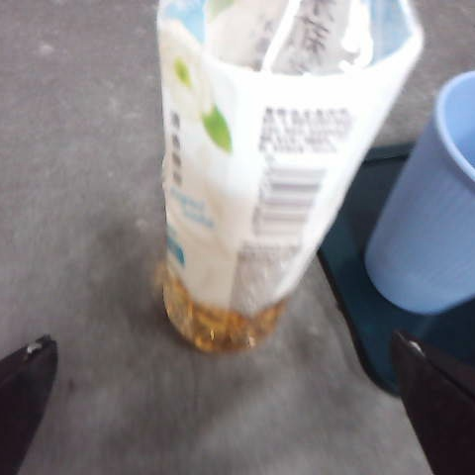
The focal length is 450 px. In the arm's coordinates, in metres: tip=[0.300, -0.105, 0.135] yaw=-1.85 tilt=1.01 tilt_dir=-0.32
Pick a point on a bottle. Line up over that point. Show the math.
Bottle: pixel (268, 178)
Going straight down, the gripper lands at: (211, 444)
Error right in the picture: about 0.008 m
Error up in the picture: about 0.033 m
Picture right, in the arm's axes = (cos(yaw), sin(yaw)) = (cos(-1.85), sin(-1.85)) = (-0.276, -0.961)
Picture up, in the arm's axes = (-sin(yaw), cos(yaw)) = (0.961, -0.276)
Move = error right * picture right + error up * picture up = 0.008 * (-0.276, -0.961) + 0.033 * (0.961, -0.276) = (0.030, -0.017) m
Goal = tip + move = (0.300, -0.105) + (0.030, -0.017) = (0.330, -0.122) m
Distance to move = sqrt(0.030^2 + (-0.017)^2) = 0.034 m
Already lined up (within 0.02 m)? 0.034 >= 0.02, so no
